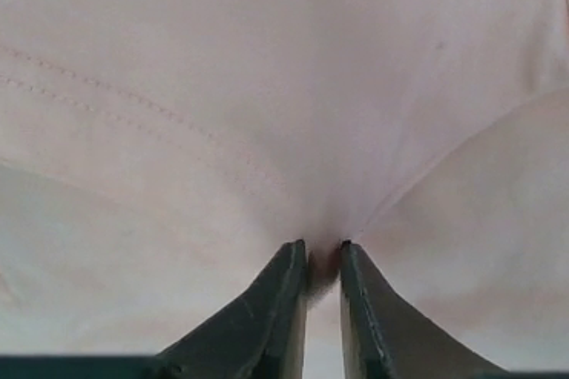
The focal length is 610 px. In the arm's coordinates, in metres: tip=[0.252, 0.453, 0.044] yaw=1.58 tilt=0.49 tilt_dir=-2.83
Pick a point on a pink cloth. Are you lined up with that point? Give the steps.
Pink cloth: at (152, 43)
Going straight down, the gripper lands at: (334, 212)
Error right in the picture ≈ -0.049 m
Error up in the picture ≈ 0.045 m
Picture right, in the arm's axes = (cos(yaw), sin(yaw)) = (cos(1.58), sin(1.58)) = (-0.009, 1.000)
Picture up, in the arm's axes = (-sin(yaw), cos(yaw)) = (-1.000, -0.009)
Move = error right · picture right + error up · picture up = -0.049 · (-0.009, 1.000) + 0.045 · (-1.000, -0.009) = (-0.045, -0.049) m
New position = tip + move = (0.252, 0.453) + (-0.045, -0.049) = (0.207, 0.404) m
Length of the move = √((-0.045)² + (-0.049)²) = 0.067 m
Lined up (within 0.02 m)? 0.067 ≥ 0.02, so no
